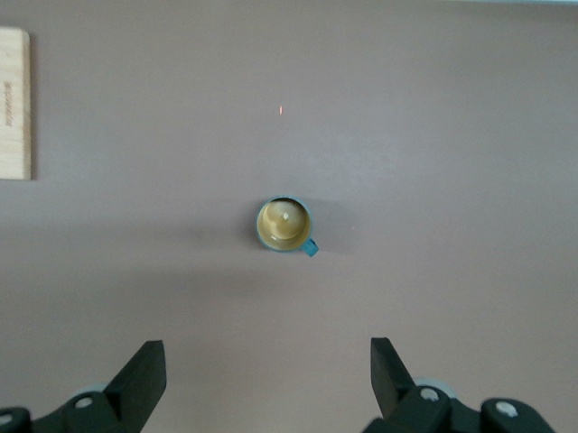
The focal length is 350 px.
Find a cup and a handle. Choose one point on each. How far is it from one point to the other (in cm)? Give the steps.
Cup: at (284, 225), depth ≈ 59.0 cm
Handle: at (310, 247), depth ≈ 57.3 cm
Offset in the image plane ≈ 5.7 cm
Depth offset = 59.0 − 57.3 = 1.7 cm
Distance = √(offset in the image plane² + depth offset²) = √(5.7² + 1.7²) = 5.9 cm
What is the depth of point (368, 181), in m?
0.590
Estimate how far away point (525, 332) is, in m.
0.612
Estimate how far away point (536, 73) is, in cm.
57.8
